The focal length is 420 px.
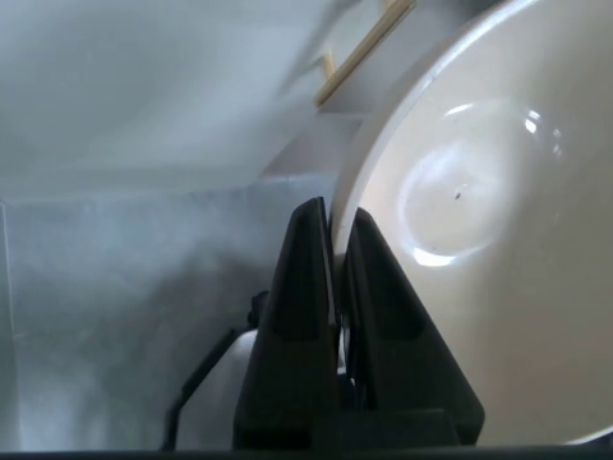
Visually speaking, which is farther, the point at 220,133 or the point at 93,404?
the point at 93,404

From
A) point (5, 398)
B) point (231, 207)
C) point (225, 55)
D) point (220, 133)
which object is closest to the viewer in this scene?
point (225, 55)

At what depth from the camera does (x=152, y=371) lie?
0.791m

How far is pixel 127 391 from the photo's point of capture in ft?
2.530

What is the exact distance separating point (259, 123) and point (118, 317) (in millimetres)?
544

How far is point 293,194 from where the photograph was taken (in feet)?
3.040

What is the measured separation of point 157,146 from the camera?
0.438 metres

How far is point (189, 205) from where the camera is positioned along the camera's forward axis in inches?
33.47

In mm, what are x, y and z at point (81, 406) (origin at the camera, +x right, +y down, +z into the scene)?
(-411, 322, 741)

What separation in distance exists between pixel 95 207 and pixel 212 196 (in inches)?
8.83

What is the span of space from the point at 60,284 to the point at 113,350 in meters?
0.156

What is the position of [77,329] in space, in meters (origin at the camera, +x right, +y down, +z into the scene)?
(-0.422, 0.182, 0.753)

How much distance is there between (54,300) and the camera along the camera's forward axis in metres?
0.744

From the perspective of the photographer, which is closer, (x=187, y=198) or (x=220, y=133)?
(x=220, y=133)

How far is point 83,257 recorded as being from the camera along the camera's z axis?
771 mm

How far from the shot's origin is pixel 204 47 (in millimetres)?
258

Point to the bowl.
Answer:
(519,217)

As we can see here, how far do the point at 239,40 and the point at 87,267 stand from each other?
0.661 meters
